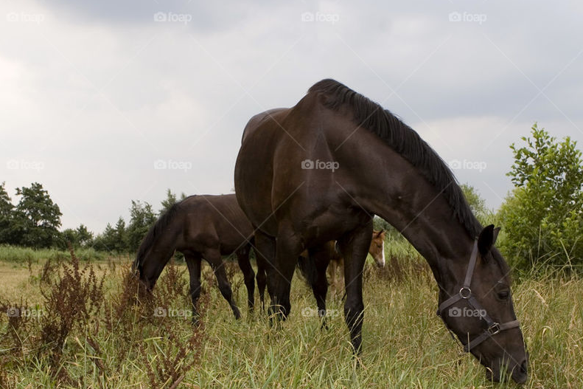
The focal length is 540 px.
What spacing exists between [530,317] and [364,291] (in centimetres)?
356

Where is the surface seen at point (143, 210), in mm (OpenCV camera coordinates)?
(-7337, 761, 27047)

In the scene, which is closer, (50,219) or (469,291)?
(469,291)

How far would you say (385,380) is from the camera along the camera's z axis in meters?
3.62

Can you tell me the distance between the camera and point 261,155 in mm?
5392

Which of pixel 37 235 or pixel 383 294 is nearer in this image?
pixel 383 294

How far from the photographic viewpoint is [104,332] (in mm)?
4760

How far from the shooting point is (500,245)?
8.34 m

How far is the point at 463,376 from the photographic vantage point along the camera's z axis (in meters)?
3.74

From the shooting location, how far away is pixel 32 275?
11.6m

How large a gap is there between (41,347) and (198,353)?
1.92 meters

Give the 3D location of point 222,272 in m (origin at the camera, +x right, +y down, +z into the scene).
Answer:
(-1.09, 1.23, 8.69)

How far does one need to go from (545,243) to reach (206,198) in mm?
5717

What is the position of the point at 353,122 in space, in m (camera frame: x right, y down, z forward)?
(0.50, -0.59, 4.37)

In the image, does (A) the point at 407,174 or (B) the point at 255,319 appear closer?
(A) the point at 407,174

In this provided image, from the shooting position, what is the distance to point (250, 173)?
5678mm

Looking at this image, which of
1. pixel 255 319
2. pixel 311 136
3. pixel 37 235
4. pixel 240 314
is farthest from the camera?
pixel 37 235

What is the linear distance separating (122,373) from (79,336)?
1246 mm

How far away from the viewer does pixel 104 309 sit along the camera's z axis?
608 cm

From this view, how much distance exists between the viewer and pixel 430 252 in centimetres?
400

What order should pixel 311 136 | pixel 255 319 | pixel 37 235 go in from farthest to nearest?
pixel 37 235 > pixel 255 319 > pixel 311 136

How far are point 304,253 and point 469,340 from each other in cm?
444

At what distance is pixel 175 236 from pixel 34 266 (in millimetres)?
10923
